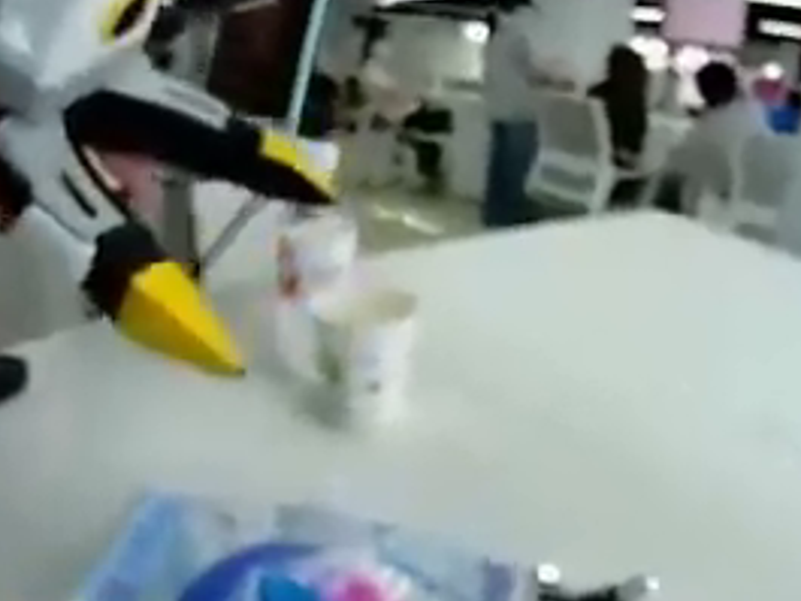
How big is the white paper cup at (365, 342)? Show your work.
Real size ~ 9.6 cm
Edge pixels: (365, 291), (365, 427)
Apparent size = 427 - 291 = 136 px
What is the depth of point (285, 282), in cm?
46.0
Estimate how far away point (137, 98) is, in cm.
22.3
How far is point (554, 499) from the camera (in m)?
0.38
